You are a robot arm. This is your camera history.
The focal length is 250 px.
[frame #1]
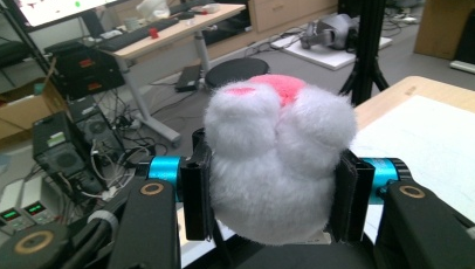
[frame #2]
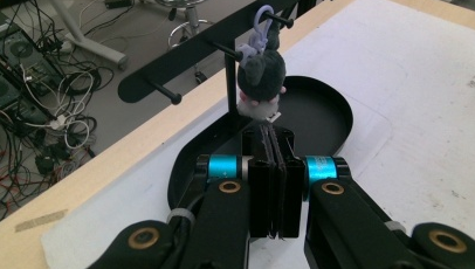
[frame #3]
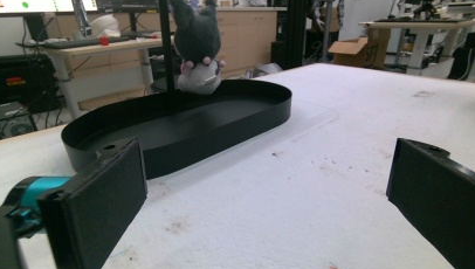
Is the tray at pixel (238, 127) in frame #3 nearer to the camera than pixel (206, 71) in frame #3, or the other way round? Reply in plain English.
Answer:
From the camera's viewpoint, the closer of pixel (206, 71) in frame #3 and the tray at pixel (238, 127) in frame #3 is the tray at pixel (238, 127) in frame #3.
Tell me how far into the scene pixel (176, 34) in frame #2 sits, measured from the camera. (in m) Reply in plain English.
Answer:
Pixel (176, 34) in frame #2 is at a depth of 1.54 m.
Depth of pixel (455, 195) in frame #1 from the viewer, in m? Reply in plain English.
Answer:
Pixel (455, 195) in frame #1 sits 0.34 m from the camera.
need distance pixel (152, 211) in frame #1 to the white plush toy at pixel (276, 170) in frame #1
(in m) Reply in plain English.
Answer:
From pixel (152, 211) in frame #1 to the white plush toy at pixel (276, 170) in frame #1 it is 0.04 m.
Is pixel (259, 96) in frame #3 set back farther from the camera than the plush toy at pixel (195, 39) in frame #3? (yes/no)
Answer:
yes
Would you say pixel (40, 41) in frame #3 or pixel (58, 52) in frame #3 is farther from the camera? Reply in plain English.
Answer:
Measured from the camera, the farther of pixel (40, 41) in frame #3 and pixel (58, 52) in frame #3 is pixel (40, 41) in frame #3.
